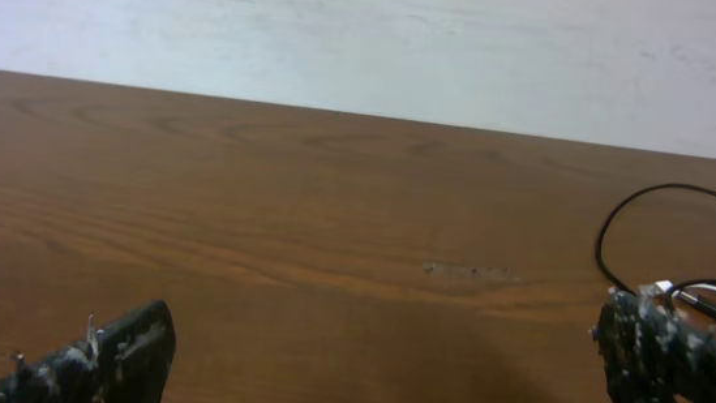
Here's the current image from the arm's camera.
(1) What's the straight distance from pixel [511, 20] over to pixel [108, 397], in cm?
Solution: ~56.5 centimeters
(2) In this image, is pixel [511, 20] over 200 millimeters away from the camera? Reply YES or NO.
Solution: YES.
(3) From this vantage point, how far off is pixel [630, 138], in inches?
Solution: Roughly 22.8 inches from the viewpoint.
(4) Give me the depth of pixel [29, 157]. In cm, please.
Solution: Around 45.8 centimeters.
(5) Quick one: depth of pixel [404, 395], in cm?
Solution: Looks like 25.8 centimeters.
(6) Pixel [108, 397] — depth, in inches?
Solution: I'd estimate 3.2 inches.
